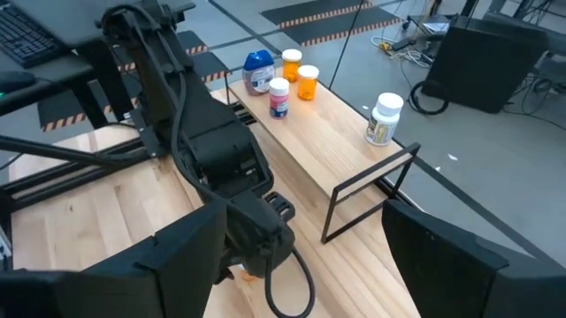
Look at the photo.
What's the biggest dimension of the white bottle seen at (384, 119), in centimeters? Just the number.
10.0
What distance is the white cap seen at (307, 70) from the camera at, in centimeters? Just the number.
65.8
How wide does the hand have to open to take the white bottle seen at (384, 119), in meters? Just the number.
0.049
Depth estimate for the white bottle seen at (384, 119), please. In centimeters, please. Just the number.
52.0
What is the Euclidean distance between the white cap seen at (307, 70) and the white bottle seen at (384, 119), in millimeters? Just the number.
230
